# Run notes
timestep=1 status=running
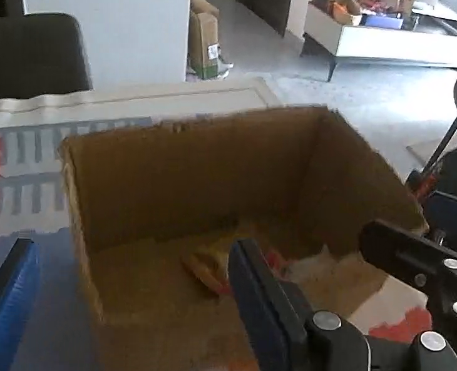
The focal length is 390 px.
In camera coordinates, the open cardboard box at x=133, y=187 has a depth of 30.6 cm.
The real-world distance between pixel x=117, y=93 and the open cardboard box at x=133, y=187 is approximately 32.4 cm.
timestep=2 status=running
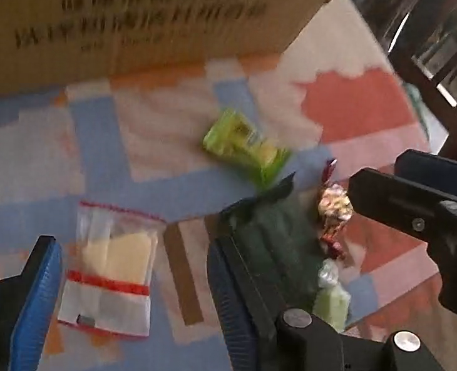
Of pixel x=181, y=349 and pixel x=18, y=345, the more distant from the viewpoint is pixel x=181, y=349.
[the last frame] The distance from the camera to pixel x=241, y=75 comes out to 23.9 cm.
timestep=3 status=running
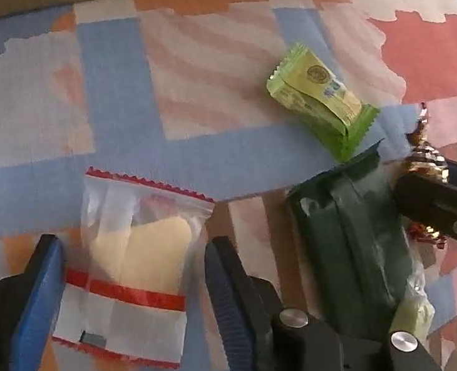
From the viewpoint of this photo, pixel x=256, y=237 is 13.9 cm away.
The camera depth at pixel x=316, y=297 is 14.3 cm.
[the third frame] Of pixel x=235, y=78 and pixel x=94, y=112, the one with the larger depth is pixel x=235, y=78.
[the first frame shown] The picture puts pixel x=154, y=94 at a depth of 59.2 cm.
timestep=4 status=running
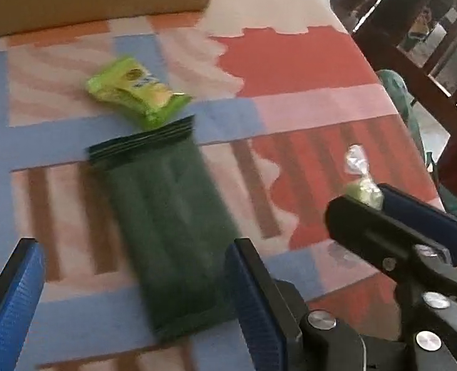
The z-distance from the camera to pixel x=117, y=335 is 13.9 cm.
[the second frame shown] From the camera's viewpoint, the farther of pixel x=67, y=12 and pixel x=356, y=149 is pixel x=356, y=149.
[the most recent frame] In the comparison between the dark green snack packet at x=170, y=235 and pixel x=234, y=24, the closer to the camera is the dark green snack packet at x=170, y=235.
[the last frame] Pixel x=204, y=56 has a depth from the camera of 21.2 cm.
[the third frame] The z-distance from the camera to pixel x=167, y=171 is 13.3 cm.
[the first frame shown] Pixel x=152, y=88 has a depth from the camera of 60.2 cm.
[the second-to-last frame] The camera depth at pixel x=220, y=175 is 13.9 cm.
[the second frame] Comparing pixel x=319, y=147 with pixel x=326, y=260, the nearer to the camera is pixel x=326, y=260.
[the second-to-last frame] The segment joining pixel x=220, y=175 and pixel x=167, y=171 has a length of 1.9 cm.
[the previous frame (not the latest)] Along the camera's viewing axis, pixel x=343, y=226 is 13.9 cm out.
